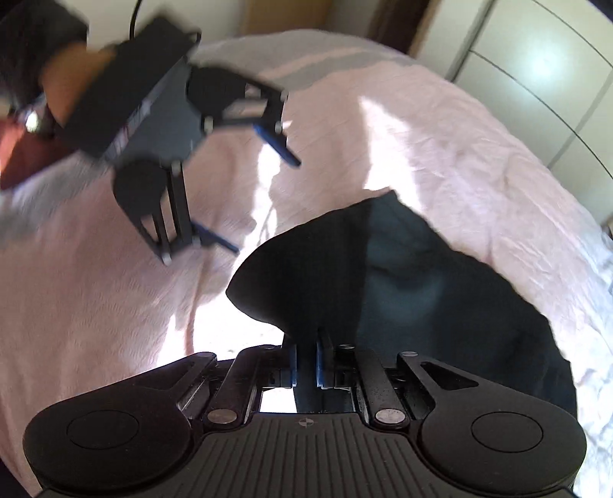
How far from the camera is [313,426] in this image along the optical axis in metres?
0.057

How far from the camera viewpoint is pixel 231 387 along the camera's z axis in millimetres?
70

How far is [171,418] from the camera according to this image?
5.4 centimetres

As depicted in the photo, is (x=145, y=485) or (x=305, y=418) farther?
(x=305, y=418)

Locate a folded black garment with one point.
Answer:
(441, 291)

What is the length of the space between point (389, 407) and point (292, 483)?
0.032 m

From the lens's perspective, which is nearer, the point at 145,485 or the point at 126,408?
the point at 145,485

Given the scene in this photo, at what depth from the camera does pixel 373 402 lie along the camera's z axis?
65 millimetres

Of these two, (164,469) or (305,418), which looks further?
(305,418)

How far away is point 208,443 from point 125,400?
2.8 cm

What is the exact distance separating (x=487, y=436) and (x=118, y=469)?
76 millimetres

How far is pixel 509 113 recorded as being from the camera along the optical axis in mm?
1319

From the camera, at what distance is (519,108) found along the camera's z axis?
49.08 inches

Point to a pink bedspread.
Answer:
(441, 134)

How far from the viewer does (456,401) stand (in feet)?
0.197

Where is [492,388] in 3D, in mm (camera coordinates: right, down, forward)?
(51, 34, 63)

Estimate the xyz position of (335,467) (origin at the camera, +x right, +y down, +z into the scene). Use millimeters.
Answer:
(5, 38, 44)

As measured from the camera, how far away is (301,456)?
0.154ft
